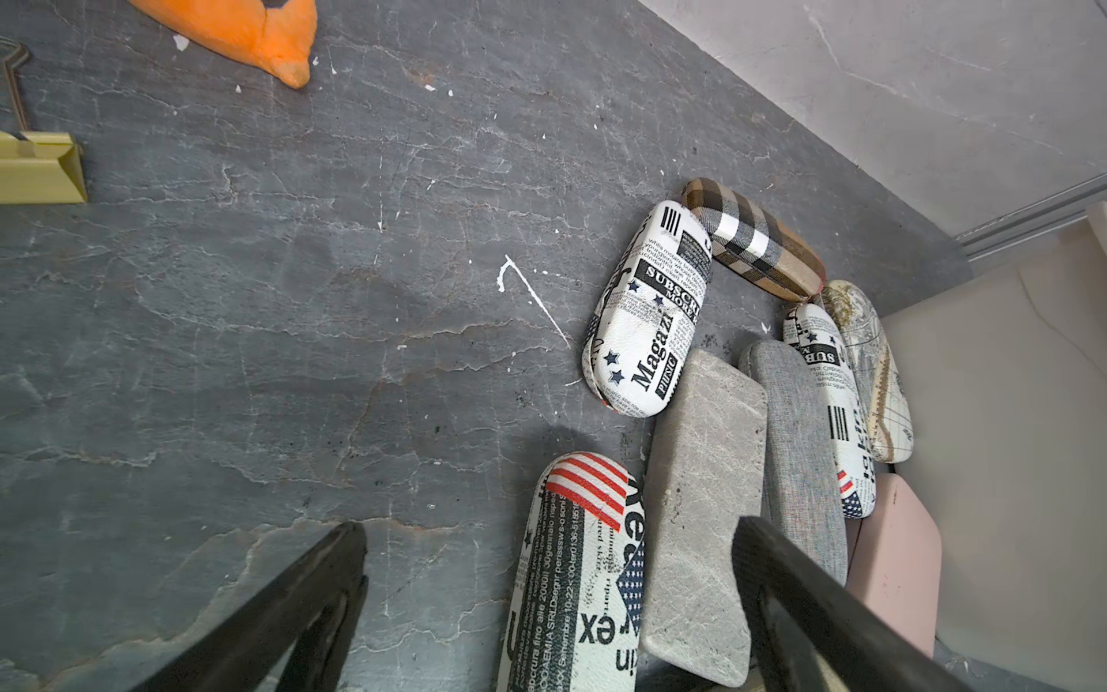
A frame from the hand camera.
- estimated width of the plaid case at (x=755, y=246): 55 millimetres
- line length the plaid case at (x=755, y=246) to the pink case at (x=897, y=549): 231 millimetres
